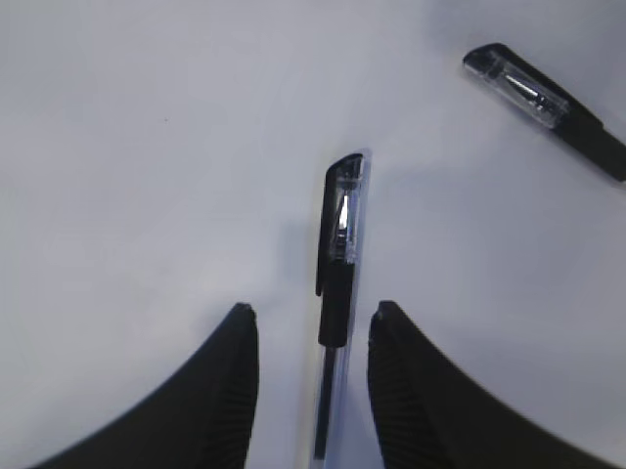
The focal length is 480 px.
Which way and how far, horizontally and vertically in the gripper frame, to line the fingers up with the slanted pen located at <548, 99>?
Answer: right 0.081 m / up 0.042 m
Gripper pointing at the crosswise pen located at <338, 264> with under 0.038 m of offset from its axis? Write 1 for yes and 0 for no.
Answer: 1
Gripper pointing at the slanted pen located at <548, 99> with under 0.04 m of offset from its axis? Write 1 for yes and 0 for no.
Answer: 0
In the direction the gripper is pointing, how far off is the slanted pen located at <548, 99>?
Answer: ~0.062 m
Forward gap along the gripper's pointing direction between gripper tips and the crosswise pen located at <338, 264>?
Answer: ~0.046 m
